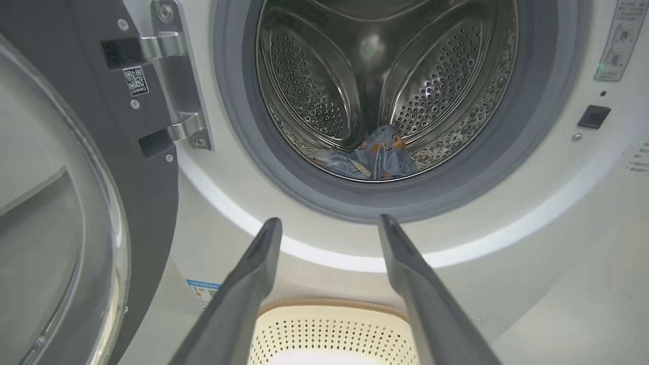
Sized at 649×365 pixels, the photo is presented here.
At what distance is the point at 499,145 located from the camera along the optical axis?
26.7cm

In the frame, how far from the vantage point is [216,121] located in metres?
0.275

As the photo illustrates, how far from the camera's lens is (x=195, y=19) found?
0.214m

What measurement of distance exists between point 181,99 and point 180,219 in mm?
184

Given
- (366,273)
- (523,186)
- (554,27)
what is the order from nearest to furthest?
(554,27) < (523,186) < (366,273)

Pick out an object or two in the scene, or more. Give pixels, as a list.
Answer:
- metal hinge [173,86]

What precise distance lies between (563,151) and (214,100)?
37.6 cm

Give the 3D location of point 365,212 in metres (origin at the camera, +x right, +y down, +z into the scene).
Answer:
(0.054, 0.025, 0.335)

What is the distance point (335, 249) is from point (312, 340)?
0.227 m

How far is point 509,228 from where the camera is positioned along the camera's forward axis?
1.040 ft

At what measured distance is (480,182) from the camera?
0.288 metres

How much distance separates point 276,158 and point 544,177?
309 mm

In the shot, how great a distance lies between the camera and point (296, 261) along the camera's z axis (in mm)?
389

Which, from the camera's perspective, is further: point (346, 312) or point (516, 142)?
point (346, 312)

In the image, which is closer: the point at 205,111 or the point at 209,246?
the point at 205,111

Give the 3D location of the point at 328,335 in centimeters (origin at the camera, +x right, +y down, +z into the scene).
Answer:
(0.5, 26.7, 46.1)

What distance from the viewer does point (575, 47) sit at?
0.204m

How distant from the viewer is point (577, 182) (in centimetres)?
26.7
